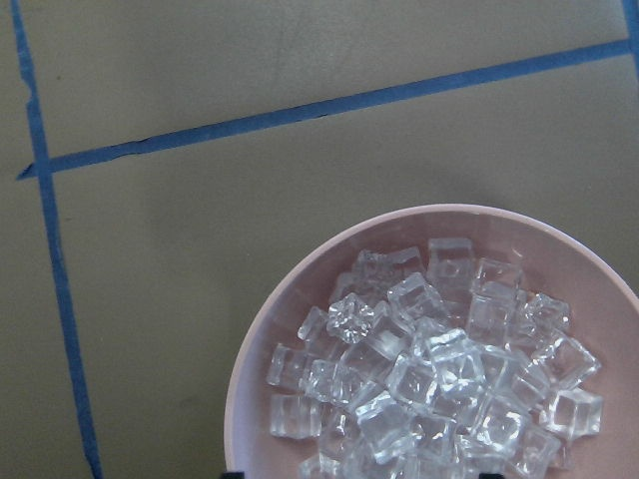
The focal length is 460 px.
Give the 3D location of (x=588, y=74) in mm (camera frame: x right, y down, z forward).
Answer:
(176, -108, 302)

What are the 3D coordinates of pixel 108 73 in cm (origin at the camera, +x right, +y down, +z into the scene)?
(-14.4, -11.2, 31.2)

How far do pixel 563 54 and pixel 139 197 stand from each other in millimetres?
296

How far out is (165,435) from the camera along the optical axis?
305 millimetres

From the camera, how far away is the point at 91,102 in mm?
312

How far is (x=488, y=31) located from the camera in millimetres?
305

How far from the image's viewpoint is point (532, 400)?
9.65 inches

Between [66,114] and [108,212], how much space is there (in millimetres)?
73

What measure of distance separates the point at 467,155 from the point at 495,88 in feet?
0.157

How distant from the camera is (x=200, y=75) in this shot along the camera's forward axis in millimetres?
310

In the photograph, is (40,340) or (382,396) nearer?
(382,396)

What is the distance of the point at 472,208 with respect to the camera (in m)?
0.205

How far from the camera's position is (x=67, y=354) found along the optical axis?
308 mm

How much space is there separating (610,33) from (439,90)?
118 mm

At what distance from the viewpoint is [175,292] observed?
30.7 centimetres

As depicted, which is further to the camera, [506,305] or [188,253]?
[188,253]

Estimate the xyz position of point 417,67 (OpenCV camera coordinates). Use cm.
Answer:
(6.4, -11.3, 30.6)

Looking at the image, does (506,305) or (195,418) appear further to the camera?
(195,418)

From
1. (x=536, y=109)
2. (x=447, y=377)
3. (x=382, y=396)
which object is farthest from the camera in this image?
(x=536, y=109)

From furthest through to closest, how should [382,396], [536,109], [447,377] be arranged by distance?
[536,109] > [382,396] > [447,377]

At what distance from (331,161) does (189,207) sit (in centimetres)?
10.0

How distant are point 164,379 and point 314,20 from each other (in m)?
0.259

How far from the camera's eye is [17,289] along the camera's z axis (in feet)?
1.019
